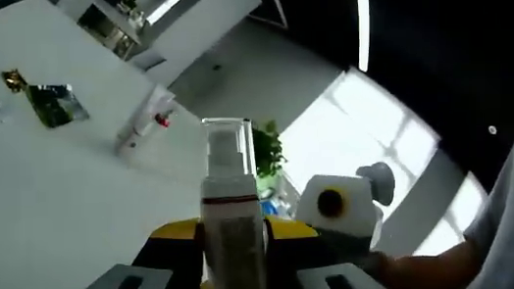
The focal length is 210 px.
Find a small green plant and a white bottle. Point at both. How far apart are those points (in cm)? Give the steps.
Small green plant: at (267, 144), depth ≈ 117.8 cm
White bottle: at (230, 206), depth ≈ 10.0 cm
Difference in the image plane ≈ 18.8 cm
Depth difference = 117.8 - 10.0 = 107.8 cm
Distance = √(difference in the image plane² + depth difference²) = √(18.8² + 107.8²) = 109.4 cm
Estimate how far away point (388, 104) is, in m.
2.262
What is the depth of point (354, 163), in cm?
219.3
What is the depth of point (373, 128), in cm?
224.8
